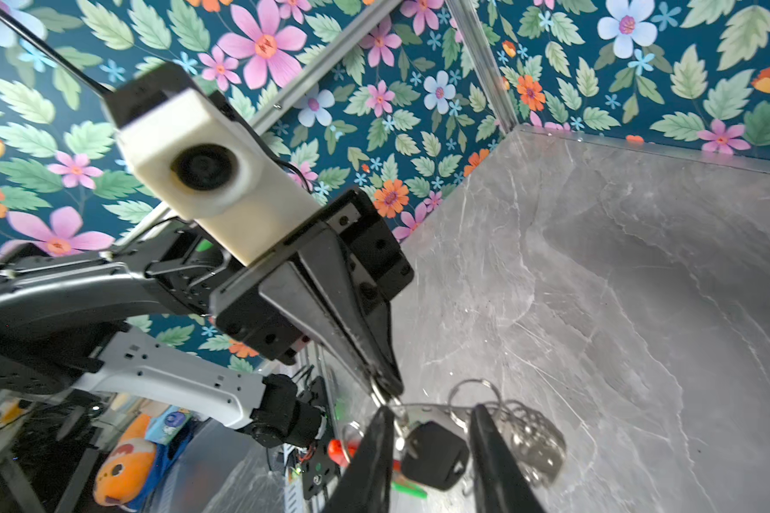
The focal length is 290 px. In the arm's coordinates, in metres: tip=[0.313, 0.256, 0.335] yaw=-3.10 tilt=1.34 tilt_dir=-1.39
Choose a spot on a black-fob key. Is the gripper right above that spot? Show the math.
Black-fob key: at (445, 468)
Spot straight below the gripper: below the picture
Error right in the picture: about -0.015 m
Error up in the picture: about -0.002 m
Picture right, in the arm's axes = (cos(yaw), sin(yaw)) = (cos(-3.10), sin(-3.10)) = (-0.999, -0.042)
Picture up, in the arm's axes = (-sin(yaw), cos(yaw)) = (0.042, -0.999)
Move = error right * picture right + error up * picture up = -0.015 * (-0.999, -0.042) + (-0.002) * (0.042, -0.999) = (0.015, 0.003) m
Target = tip + move = (0.313, 0.256) + (0.015, 0.003) = (0.328, 0.259) m
Length of the move = sqrt(0.015^2 + 0.003^2) = 0.015 m
Lined up (within 0.02 m)? 0.015 < 0.02, so yes
